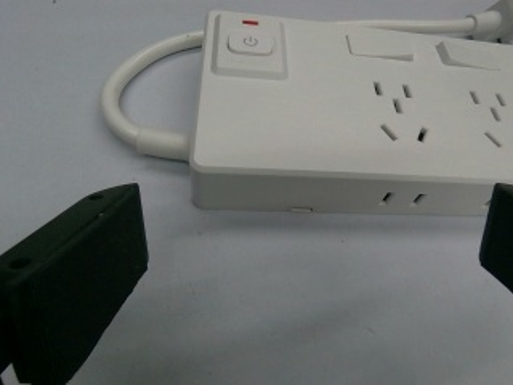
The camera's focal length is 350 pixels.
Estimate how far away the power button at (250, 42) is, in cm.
14.0
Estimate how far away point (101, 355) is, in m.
0.10
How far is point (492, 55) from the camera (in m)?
0.17
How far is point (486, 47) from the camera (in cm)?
17.2
